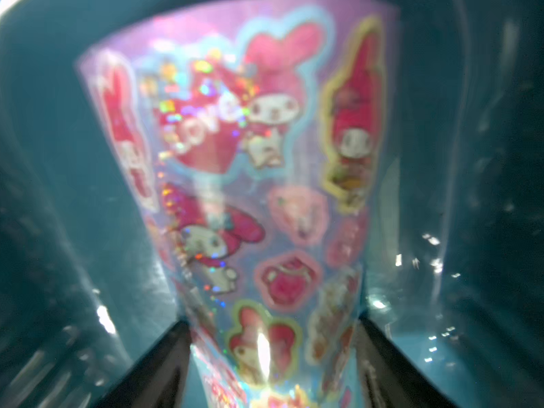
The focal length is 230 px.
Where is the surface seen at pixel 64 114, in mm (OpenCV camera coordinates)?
(-60, -24, 65)

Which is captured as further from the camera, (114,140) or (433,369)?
(433,369)

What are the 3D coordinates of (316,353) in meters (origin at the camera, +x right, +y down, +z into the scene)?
(0.015, 0.049, 0.081)

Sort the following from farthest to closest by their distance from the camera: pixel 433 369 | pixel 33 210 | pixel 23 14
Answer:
pixel 433 369 → pixel 33 210 → pixel 23 14

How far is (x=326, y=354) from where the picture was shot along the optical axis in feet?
0.270

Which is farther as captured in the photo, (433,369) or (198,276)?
(433,369)

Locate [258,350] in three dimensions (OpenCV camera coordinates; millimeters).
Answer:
(-5, 47, 79)

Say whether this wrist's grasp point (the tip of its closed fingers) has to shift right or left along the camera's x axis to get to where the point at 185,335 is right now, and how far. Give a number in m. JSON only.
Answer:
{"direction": "left", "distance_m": 0.033}

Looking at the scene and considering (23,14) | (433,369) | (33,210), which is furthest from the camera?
(433,369)

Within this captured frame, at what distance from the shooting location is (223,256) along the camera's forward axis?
0.069 m

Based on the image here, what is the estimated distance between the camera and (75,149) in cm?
6.9

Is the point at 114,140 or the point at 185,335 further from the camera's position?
the point at 185,335

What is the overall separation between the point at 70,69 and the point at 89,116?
1.1 centimetres

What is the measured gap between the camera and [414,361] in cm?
10.9

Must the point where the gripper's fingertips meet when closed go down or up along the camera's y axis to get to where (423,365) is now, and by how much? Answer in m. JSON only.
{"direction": "down", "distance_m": 0.021}

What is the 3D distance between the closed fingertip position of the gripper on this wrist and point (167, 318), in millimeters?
44

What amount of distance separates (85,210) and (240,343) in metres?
0.068

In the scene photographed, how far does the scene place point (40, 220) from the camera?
0.255 feet

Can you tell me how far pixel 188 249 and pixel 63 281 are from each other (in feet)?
0.212

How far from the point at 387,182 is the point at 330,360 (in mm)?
62

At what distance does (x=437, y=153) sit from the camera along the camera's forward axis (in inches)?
2.90

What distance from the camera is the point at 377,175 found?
7.4cm

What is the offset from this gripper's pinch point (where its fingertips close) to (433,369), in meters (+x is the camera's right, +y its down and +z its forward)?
(0.077, 0.023, 0.015)

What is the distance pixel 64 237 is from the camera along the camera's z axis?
8.2cm

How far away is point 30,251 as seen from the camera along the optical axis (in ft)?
0.271

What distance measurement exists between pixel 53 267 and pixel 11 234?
17 mm

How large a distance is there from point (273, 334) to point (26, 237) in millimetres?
93
